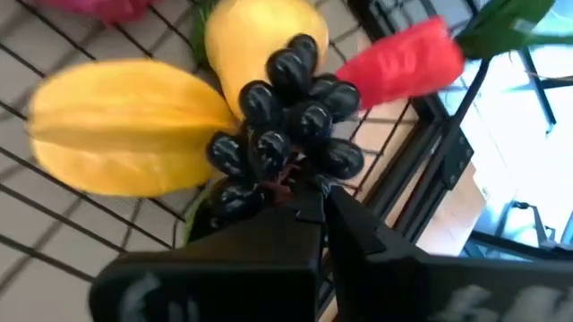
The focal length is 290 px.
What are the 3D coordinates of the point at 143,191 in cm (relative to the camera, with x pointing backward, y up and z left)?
(-14.9, -1.6, 7.3)

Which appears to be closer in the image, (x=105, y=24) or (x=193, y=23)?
(x=105, y=24)

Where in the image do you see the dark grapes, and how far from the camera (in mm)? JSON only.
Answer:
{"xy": [286, 125], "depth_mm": 114}

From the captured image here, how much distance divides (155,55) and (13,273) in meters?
0.156

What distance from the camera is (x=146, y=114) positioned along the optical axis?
0.145m

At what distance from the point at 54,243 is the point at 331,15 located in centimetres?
27.2

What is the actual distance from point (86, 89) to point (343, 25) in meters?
0.219

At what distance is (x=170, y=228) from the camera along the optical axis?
20.3 cm

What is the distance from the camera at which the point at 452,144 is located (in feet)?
1.054

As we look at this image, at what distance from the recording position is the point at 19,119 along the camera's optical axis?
0.164 meters

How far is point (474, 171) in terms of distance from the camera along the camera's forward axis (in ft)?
1.199

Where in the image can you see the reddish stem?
(284, 175)

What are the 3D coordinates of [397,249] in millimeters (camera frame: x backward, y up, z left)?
(-62, -19, -24)

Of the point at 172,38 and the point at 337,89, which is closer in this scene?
the point at 337,89

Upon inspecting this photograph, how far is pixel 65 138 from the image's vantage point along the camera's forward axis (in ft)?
0.427

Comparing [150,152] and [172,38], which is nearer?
[150,152]

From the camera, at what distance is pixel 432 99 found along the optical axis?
0.306 meters

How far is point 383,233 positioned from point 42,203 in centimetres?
19.5

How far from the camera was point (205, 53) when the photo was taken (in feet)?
0.662
